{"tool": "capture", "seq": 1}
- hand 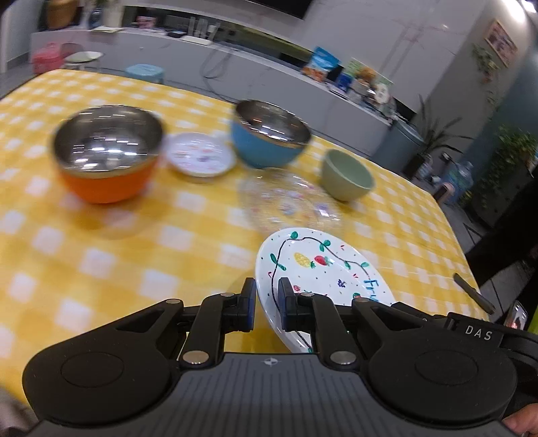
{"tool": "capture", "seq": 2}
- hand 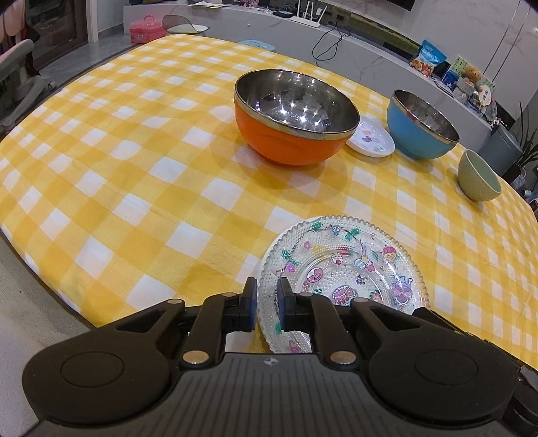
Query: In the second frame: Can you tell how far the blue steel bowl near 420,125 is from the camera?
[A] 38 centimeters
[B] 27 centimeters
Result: [B]
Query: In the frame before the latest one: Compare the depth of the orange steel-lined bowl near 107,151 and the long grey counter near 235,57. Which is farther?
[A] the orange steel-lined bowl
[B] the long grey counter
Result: [B]
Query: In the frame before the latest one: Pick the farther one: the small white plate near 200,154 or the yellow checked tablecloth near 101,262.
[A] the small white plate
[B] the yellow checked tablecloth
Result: [A]
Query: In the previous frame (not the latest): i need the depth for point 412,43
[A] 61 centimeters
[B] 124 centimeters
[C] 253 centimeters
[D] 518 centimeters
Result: [B]
